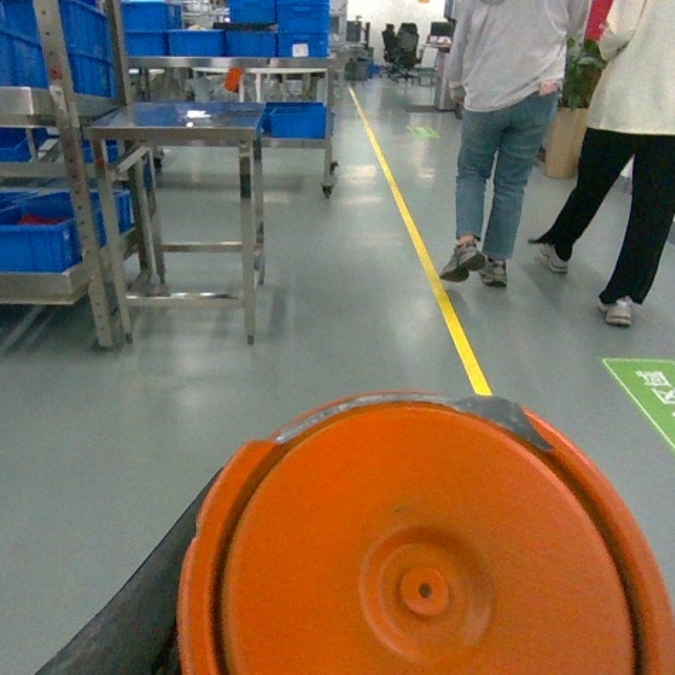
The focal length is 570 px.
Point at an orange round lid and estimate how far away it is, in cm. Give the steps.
Pixel: (401, 540)
Edge pixels: (196, 540), (606, 540)
Size in pixels = 606 - 196 = 410 px
Actual size ≈ 4.8 cm
Depth = focal length × actual size / size in pixels = 570 × 4.8 / 410 = 6.7 cm
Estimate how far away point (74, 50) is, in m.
1.908
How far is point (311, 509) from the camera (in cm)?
7.1
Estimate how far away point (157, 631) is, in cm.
6.8
